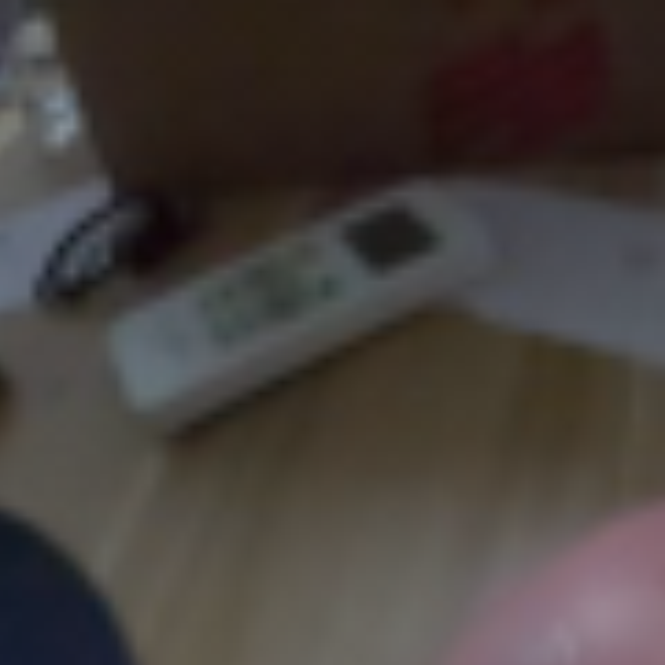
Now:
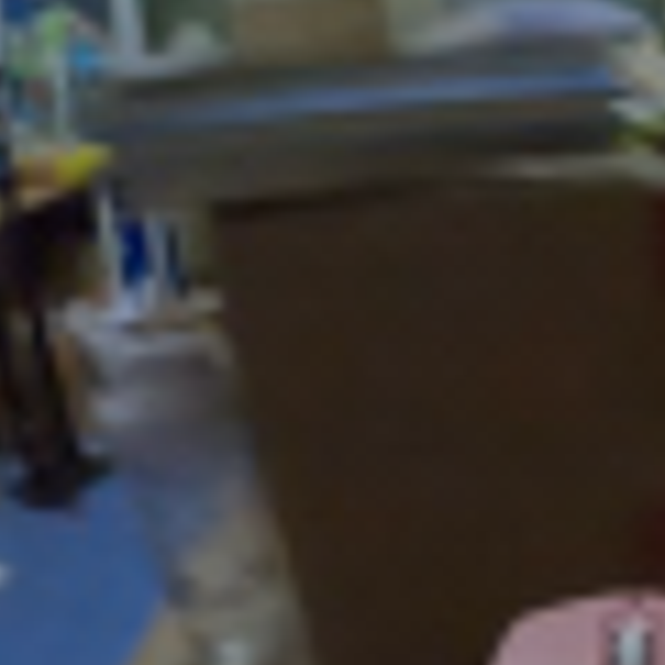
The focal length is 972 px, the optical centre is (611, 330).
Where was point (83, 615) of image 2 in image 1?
hidden
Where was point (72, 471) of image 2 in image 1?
hidden
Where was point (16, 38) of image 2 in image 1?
out of view
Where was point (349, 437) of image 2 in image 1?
out of view
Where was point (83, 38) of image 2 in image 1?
out of view
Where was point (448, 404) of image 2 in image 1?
out of view
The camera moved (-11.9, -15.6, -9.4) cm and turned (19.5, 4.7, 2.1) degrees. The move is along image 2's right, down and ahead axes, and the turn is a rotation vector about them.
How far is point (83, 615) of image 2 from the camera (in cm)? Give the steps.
In image 1: hidden, so can't triangulate
Depth ≈ 177.0 cm
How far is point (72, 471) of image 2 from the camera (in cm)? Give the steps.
In image 1: hidden, so can't triangulate
Depth ≈ 233.5 cm
